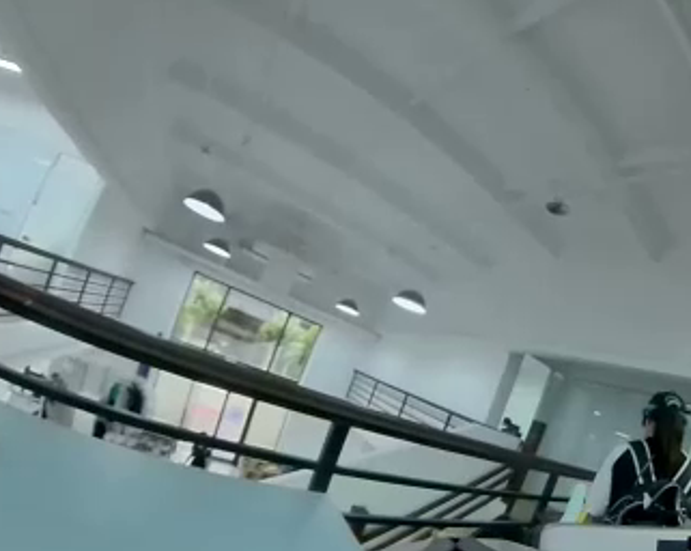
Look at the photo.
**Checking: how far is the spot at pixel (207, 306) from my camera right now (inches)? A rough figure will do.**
Roughly 282 in.

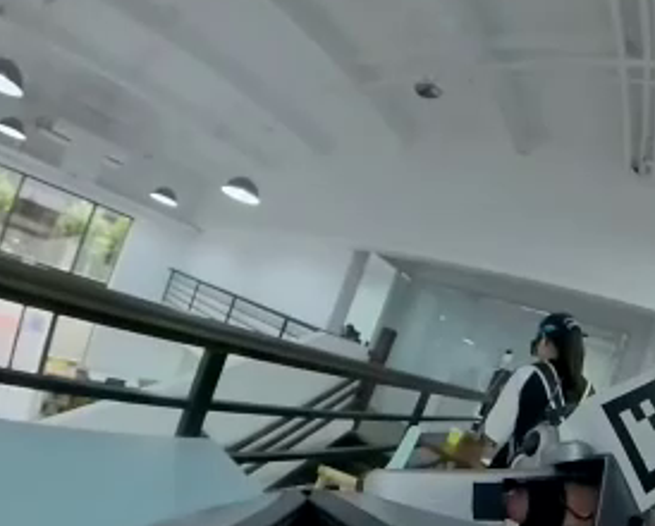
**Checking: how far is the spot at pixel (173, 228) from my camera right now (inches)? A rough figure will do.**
Roughly 259 in.

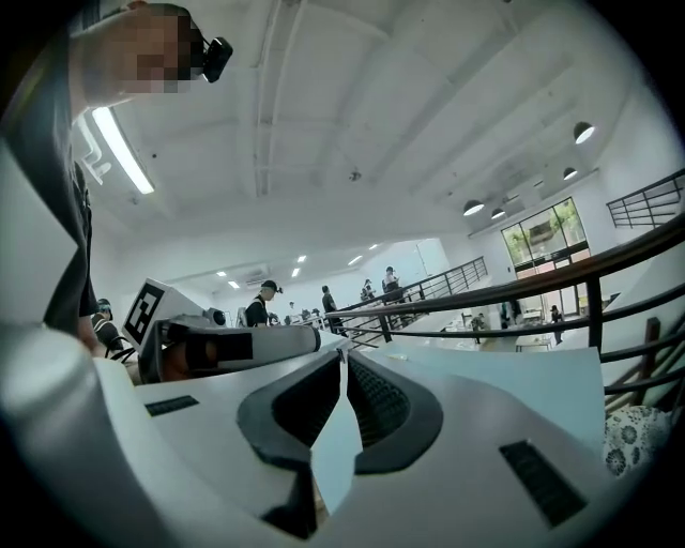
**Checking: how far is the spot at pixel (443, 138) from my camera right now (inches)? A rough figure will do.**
Roughly 99 in.

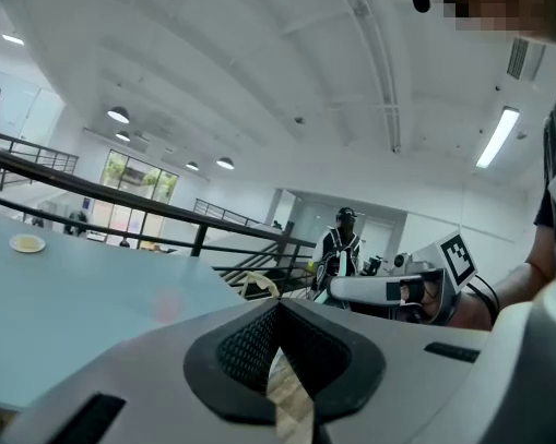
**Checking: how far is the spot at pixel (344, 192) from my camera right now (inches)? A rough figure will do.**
Roughly 143 in.

